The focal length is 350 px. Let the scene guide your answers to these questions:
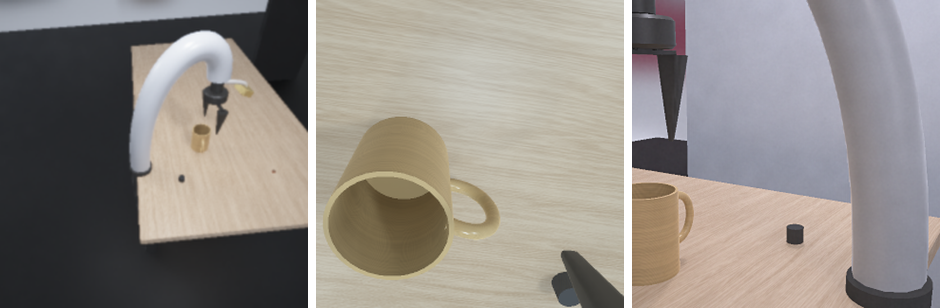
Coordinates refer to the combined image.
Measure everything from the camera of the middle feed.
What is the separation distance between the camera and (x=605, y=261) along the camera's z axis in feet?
1.120

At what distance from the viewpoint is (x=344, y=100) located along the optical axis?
0.255 m

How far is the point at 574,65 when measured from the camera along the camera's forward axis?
0.263 m

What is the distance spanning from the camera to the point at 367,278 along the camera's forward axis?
12.80 inches

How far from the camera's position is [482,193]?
26.0cm

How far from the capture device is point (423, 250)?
0.221 meters

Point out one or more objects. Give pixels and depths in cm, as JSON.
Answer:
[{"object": "mug", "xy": [398, 209], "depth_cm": 27.4}, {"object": "cap", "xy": [564, 290], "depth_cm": 32.3}]

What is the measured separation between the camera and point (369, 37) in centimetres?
24.0
